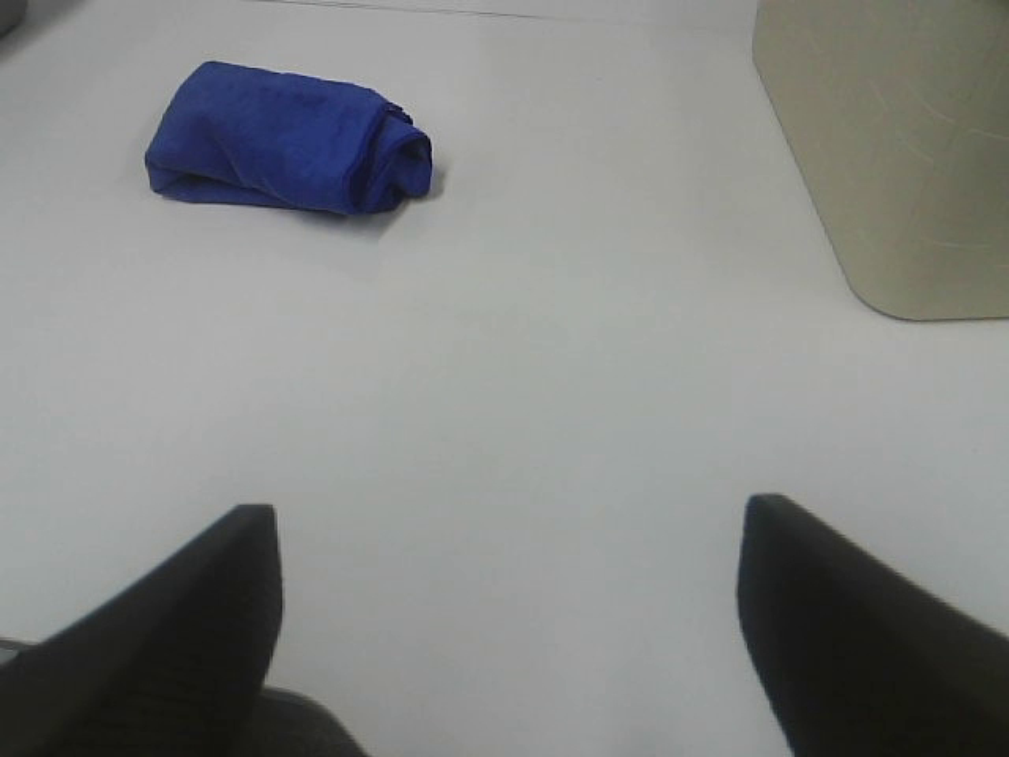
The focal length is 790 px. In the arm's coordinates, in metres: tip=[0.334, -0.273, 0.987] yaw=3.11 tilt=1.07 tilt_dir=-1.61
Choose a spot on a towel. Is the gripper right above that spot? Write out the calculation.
Towel: pixel (246, 134)
Where the gripper would land: below the picture
Offset right in the picture ~ -0.140 m
Offset up in the picture ~ 0.344 m
Picture right, in the arm's axes = (cos(yaw), sin(yaw)) = (cos(3.11), sin(3.11)) = (-1.000, 0.032)
Picture up, in the arm's axes = (-sin(yaw), cos(yaw)) = (-0.032, -1.000)
Move = offset right * picture right + offset up * picture up = -0.140 * (-1.000, 0.032) + 0.344 * (-0.032, -1.000) = (0.129, -0.348) m
Goal = tip + move = (0.334, -0.273) + (0.129, -0.348) = (0.463, -0.621) m
Distance to move = sqrt(0.129**2 + (-0.348)**2) = 0.371 m
Lined up (within 0.02 m)? 0.371 >= 0.02, so no
